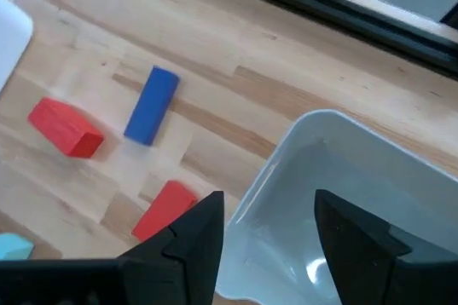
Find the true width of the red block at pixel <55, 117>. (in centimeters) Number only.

3.9

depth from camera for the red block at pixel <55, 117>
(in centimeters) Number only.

26.1

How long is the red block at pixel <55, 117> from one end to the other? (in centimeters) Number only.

6.8

